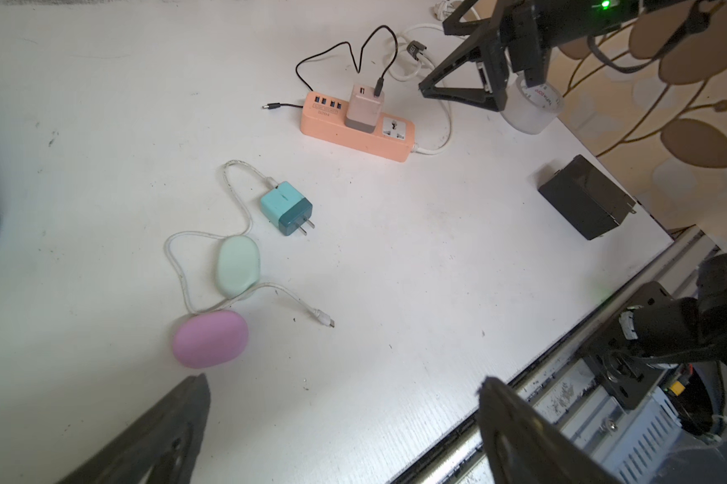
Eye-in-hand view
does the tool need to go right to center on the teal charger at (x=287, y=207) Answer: no
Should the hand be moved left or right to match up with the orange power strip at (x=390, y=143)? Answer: right
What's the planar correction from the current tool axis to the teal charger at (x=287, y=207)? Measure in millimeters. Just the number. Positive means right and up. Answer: -59, -24
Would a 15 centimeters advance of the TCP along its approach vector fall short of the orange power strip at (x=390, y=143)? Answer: yes
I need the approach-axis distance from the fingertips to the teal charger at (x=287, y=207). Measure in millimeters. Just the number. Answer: 218
